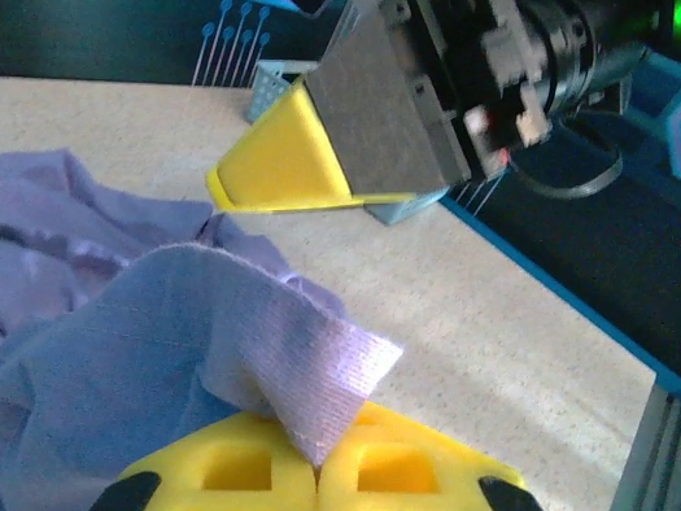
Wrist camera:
Can you measure the spot at pixel (265, 33) to the spot at pixel (430, 7)?
(A) 0.378 meters (B) 1.219 meters (C) 0.679 meters (D) 0.210 meters
C
Give me the range from the camera to the t-shirt seen at (129, 340).
(A) 0.047 meters (B) 0.074 meters (C) 0.116 meters
C
Estimate the true distance between the t-shirt seen at (129, 340) and the spot at pixel (423, 283).
(A) 0.480 meters (B) 0.252 meters
A
